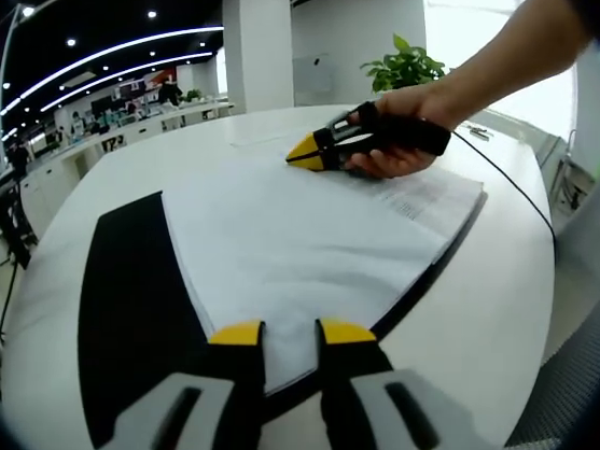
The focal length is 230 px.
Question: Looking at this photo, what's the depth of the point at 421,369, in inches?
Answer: Depth: 3.7 inches.

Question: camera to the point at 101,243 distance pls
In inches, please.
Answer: 7.4 inches from the camera.

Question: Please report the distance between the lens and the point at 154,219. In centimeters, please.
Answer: Maybe 22.7 centimeters.

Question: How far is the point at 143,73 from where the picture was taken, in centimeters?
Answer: The point at 143,73 sits about 431.0 centimeters away.

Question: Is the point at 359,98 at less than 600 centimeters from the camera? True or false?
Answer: True.

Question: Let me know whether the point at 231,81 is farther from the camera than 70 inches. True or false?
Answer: True.

